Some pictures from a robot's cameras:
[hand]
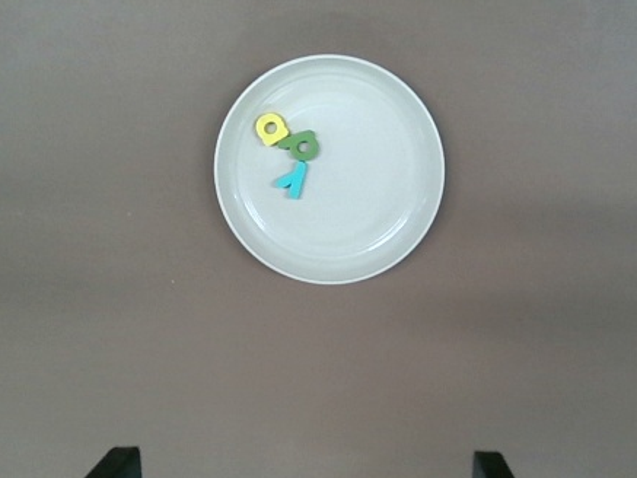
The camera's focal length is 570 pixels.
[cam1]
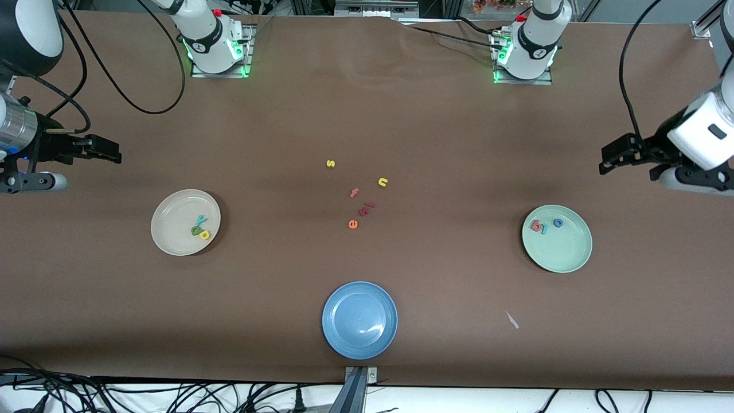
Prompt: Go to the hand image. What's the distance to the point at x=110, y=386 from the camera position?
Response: 58.4 centimeters

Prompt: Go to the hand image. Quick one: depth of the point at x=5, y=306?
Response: 56.4 centimeters

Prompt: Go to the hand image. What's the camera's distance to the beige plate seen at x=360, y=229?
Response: 51.8 centimeters

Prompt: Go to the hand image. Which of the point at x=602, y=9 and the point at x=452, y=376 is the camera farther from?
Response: the point at x=452, y=376

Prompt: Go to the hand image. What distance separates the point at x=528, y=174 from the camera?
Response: 50.3 centimeters

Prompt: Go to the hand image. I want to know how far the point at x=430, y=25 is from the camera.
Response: 47.5 centimeters

